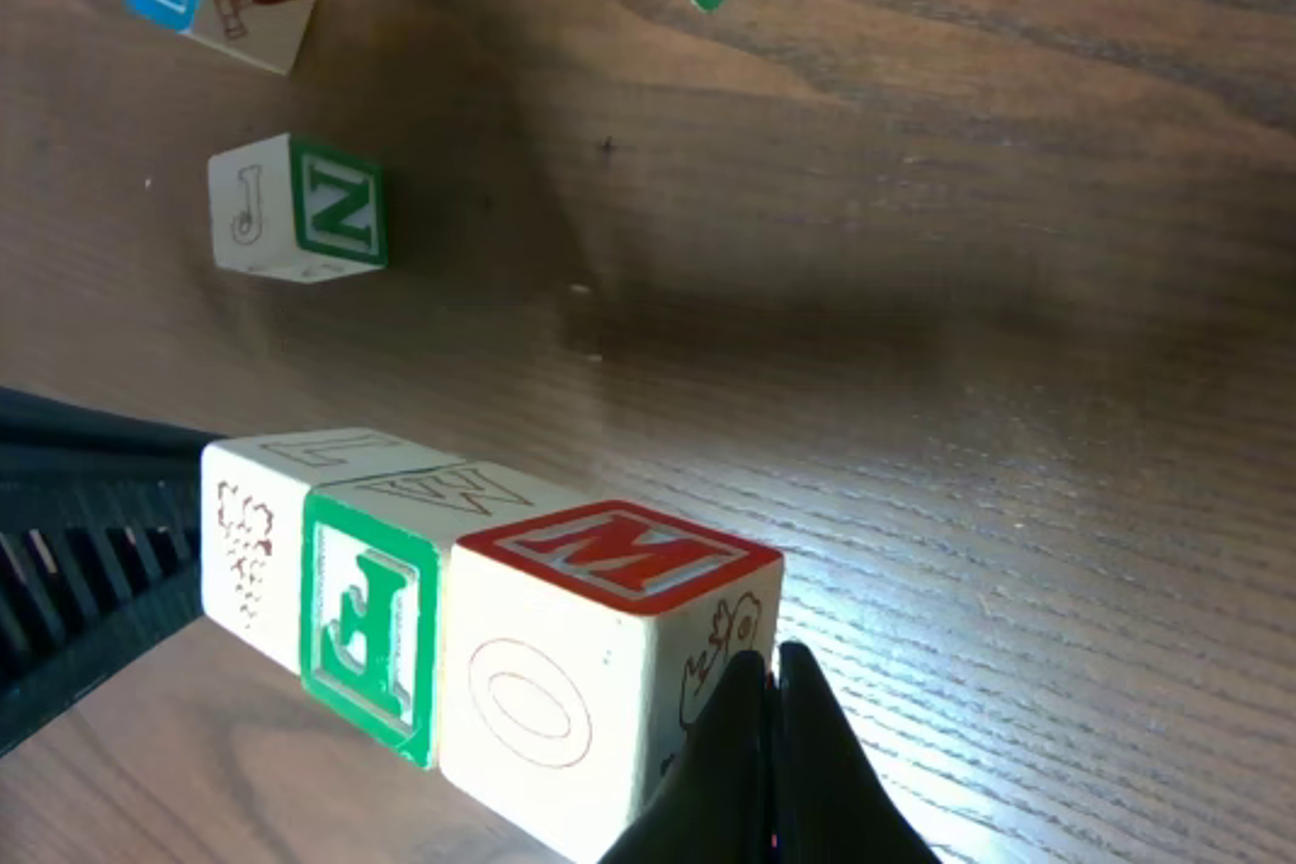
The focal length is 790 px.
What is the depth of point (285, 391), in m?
0.235
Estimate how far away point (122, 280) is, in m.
0.262
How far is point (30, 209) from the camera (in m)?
0.279
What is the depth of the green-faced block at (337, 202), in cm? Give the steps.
Real size ~ 2.7 cm
Endpoints: (335, 151), (341, 255)
Size in the image = sqrt((341 - 335)**2 + (255 - 151)**2) = 104 px
Distance from the camera = focal length * real size / size in the image = 790 * 2.7 / 104 = 20.5 cm
